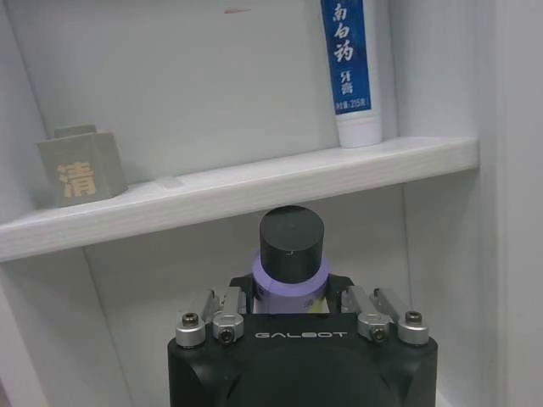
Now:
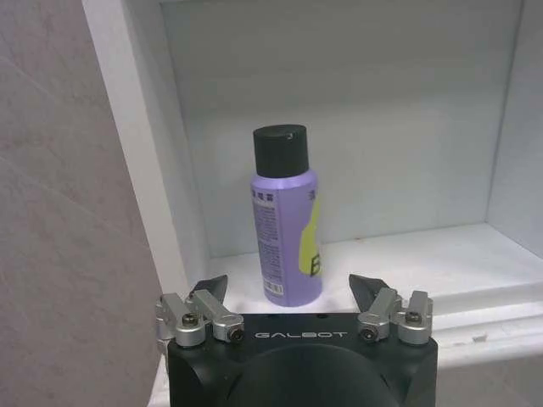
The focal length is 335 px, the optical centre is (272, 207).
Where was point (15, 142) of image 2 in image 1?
out of view
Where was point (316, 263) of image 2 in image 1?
out of view
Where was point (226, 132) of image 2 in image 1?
[149, 316]
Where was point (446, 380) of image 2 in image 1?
out of view
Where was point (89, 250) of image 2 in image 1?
out of view
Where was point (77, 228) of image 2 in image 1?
out of view
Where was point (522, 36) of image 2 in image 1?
[408, 210]
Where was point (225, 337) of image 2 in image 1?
moved
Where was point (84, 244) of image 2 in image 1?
out of view
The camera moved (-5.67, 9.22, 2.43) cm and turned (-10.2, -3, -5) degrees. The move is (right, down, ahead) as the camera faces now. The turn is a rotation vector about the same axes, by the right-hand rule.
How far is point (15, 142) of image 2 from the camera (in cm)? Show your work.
Same point in image 1: out of view, so can't triangulate
Estimated depth ≈ 26.6 cm
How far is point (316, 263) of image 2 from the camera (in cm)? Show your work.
Same point in image 1: out of view, so can't triangulate
Estimated depth ≈ 23.1 cm
